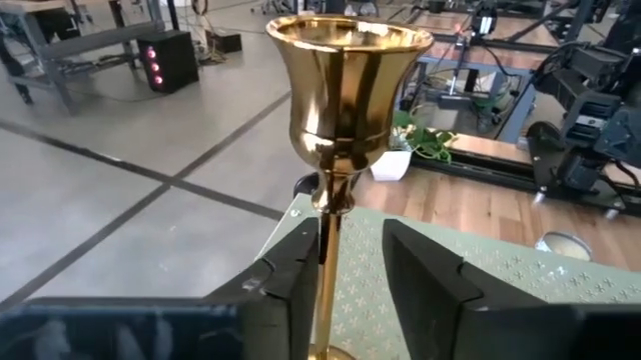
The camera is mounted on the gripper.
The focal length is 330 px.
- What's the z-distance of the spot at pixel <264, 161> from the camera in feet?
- approx. 7.2 feet
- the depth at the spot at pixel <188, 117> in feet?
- approx. 8.9 feet
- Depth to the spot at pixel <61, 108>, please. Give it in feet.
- approx. 9.0 feet
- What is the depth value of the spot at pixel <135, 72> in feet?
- approx. 11.5 feet
